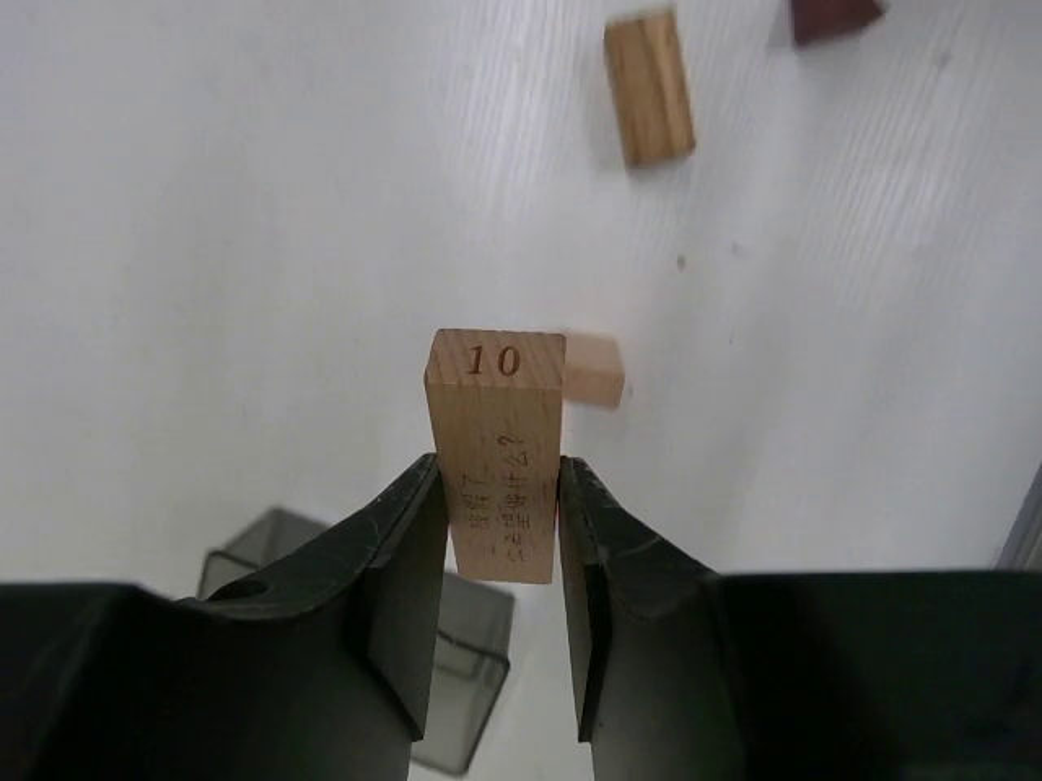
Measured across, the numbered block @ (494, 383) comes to 2.4 cm.
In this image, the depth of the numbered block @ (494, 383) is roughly 11.3 cm.
